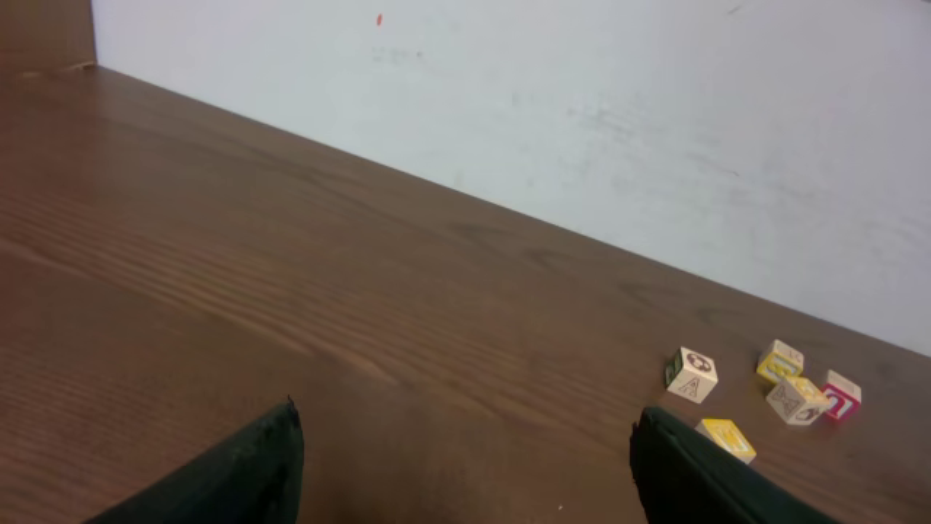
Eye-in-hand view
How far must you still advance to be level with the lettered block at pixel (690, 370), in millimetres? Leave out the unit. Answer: 237
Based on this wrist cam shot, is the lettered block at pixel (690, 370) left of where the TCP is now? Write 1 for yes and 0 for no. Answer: 0
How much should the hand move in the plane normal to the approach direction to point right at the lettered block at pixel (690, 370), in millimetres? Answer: right by 181, then down by 176
